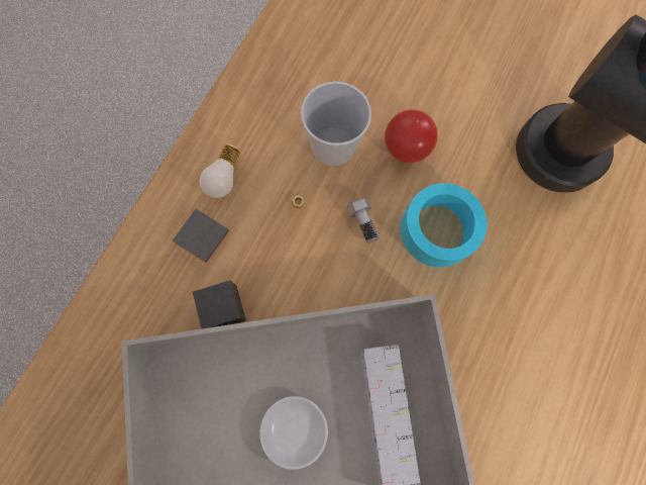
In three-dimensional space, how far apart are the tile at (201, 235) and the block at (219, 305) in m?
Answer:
around 0.116 meters
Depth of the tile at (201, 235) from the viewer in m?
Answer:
around 0.632 meters
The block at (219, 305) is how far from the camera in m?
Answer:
around 0.569 meters
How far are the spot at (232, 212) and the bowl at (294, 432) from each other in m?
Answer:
around 0.311 meters
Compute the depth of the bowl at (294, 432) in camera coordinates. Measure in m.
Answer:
around 0.575 meters
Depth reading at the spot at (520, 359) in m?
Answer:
around 0.610 meters
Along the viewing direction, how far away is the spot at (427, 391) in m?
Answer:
around 0.594 meters
